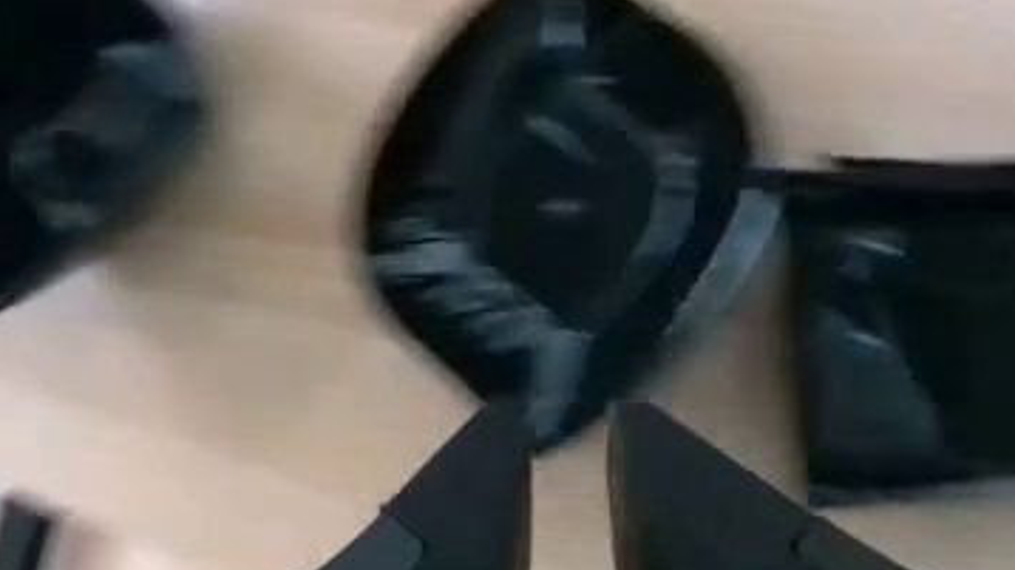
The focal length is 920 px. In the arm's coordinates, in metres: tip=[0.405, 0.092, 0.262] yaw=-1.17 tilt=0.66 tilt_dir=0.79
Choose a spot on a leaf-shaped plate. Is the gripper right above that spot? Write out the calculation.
Leaf-shaped plate: pixel (559, 194)
Where the gripper would land: (677, 483)
Error right in the image ≈ -0.023 m
Error up in the image ≈ 0.066 m
Image right, in the arm's axes = (cos(yaw), sin(yaw)) = (cos(-1.17), sin(-1.17)) = (0.390, -0.921)
Image up, in the arm's axes = (-sin(yaw), cos(yaw)) = (0.921, 0.390)
Move = error right × image right + error up × image up = -0.023 × (0.390, -0.921) + 0.066 × (0.921, 0.390) = (0.052, 0.047) m
New position = tip + move = (0.405, 0.092) + (0.052, 0.047) = (0.457, 0.139) m
Length of the move = √(0.052² + 0.047²) = 0.070 m
Lined up (within 0.02 m)? 0.070 ≥ 0.02, so no
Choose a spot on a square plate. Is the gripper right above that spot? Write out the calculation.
Square plate: pixel (968, 324)
Where the gripper would land: (677, 483)
Error right in the image ≈ 0.058 m
Error up in the image ≈ 0.027 m
Image right, in the arm's axes = (cos(yaw), sin(yaw)) = (cos(-1.17), sin(-1.17)) = (0.390, -0.921)
Image up, in the arm's axes = (-sin(yaw), cos(yaw)) = (0.921, 0.390)
Move = error right × image right + error up × image up = 0.058 × (0.390, -0.921) + 0.027 × (0.921, 0.390) = (0.047, -0.043) m
New position = tip + move = (0.405, 0.092) + (0.047, -0.043) = (0.452, 0.049) m
Length of the move = √(0.047² + (-0.043)²) = 0.064 m
Lined up (within 0.02 m)? 0.064 ≥ 0.02, so no
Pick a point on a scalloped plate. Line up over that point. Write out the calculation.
Scalloped plate: pixel (24, 89)
Where the gripper would land: (677, 483)
Error right in the image ≈ -0.170 m
Error up in the image ≈ 0.107 m
Image right, in the arm's axes = (cos(yaw), sin(yaw)) = (cos(-1.17), sin(-1.17)) = (0.390, -0.921)
Image up, in the arm's axes = (-sin(yaw), cos(yaw)) = (0.921, 0.390)
Move = error right × image right + error up × image up = -0.170 × (0.390, -0.921) + 0.107 × (0.921, 0.390) = (0.032, 0.198) m
New position = tip + move = (0.405, 0.092) + (0.032, 0.198) = (0.437, 0.290) m
Length of the move = √(0.032² + 0.198²) = 0.201 m
Already lined up (within 0.02 m)? 0.201 ≥ 0.02, so no
